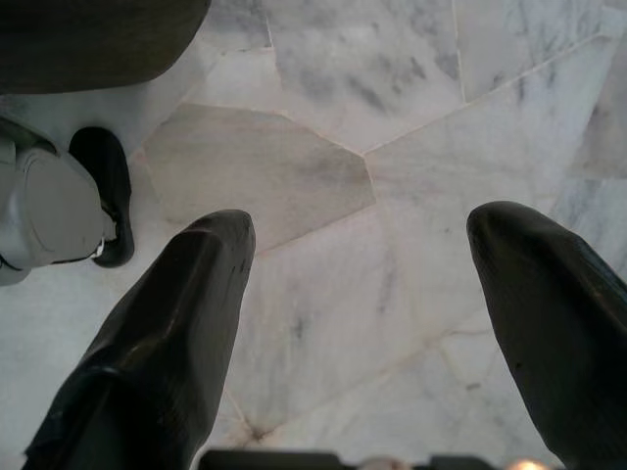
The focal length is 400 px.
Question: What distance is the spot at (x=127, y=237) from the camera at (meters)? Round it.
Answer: 0.57 meters.

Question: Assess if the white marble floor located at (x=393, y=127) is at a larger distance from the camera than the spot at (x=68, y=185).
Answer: Yes.

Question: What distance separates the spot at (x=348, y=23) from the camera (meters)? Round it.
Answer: 0.60 meters.

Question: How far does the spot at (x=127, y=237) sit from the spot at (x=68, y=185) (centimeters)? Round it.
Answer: 29 centimeters.

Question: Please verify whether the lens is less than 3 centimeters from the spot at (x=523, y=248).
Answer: No.

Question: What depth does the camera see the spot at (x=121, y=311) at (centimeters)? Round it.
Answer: 6 centimeters.

